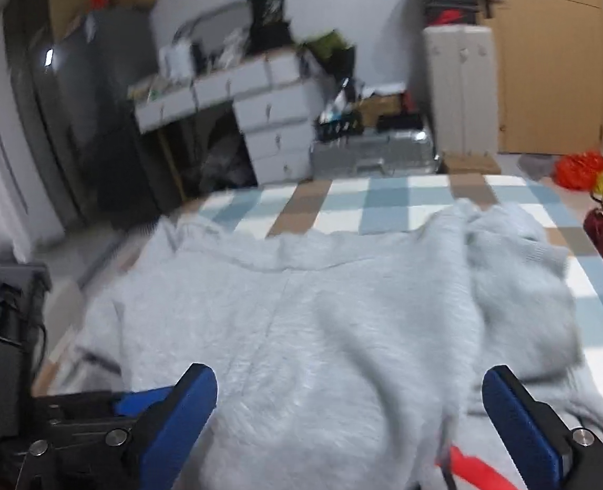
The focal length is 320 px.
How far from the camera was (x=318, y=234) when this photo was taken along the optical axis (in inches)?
12.78

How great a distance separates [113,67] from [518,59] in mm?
2177

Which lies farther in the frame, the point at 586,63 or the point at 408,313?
the point at 586,63

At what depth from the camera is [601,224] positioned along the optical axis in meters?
0.669

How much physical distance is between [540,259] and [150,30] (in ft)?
7.493

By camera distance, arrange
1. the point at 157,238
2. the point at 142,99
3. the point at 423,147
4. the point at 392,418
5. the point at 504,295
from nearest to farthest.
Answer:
the point at 392,418 → the point at 504,295 → the point at 157,238 → the point at 423,147 → the point at 142,99

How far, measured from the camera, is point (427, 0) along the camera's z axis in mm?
1028

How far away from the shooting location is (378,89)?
4.504 feet

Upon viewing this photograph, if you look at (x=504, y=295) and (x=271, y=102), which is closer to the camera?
(x=504, y=295)

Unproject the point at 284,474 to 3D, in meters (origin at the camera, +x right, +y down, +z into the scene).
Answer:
(-0.013, 0.116, 0.137)

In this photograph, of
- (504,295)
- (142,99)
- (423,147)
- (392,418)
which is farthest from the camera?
(142,99)

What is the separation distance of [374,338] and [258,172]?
1427 mm

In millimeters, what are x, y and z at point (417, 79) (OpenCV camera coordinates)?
(582, -904, 1507)

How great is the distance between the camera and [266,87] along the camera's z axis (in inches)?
51.09

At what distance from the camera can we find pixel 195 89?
1.343m

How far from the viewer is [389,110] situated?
1179mm

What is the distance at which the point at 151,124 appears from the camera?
1.473 m

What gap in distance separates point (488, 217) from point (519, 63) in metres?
1.687

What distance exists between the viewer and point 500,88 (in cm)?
137.4

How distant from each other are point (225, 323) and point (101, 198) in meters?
2.167

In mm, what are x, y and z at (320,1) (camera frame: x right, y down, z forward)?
(44, -1291, 1368)

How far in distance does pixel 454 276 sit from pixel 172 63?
1577mm

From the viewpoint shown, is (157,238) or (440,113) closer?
(157,238)
